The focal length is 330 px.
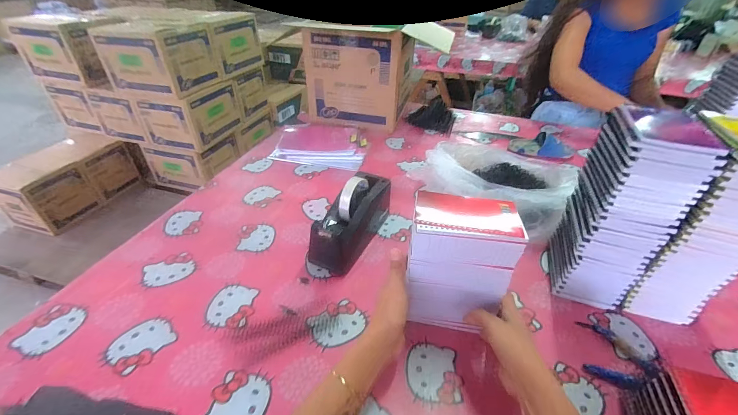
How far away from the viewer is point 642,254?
46.2 cm

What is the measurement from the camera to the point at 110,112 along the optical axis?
2067 millimetres

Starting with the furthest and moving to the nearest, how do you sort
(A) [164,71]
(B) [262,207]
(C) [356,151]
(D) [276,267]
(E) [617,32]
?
(A) [164,71] → (E) [617,32] → (C) [356,151] → (B) [262,207] → (D) [276,267]

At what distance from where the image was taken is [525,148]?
0.947 metres

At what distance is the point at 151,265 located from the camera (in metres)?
0.580

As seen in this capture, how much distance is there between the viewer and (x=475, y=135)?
42.40 inches

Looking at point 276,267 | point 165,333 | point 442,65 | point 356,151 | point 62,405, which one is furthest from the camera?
point 442,65

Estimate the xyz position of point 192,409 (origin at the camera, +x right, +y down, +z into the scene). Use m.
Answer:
(-0.214, 0.245, 0.394)

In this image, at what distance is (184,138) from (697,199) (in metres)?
2.153

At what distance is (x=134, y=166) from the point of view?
216.7 centimetres

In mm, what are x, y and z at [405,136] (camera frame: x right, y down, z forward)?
(118, -228, 1040)

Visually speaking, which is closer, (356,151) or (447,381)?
(447,381)

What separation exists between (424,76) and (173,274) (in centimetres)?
199.4

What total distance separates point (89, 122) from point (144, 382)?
8.095 ft

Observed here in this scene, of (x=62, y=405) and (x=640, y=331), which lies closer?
(x=62, y=405)

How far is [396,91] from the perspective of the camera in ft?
3.257

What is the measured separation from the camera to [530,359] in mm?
357

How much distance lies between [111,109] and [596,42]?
8.442 ft

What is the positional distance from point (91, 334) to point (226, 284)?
7.43 inches

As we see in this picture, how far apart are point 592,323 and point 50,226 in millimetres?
2454

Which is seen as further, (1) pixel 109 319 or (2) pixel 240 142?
(2) pixel 240 142

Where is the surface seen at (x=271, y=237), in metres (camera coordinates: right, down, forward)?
(-0.193, 0.060, 0.644)

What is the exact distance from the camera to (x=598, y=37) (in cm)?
111.0
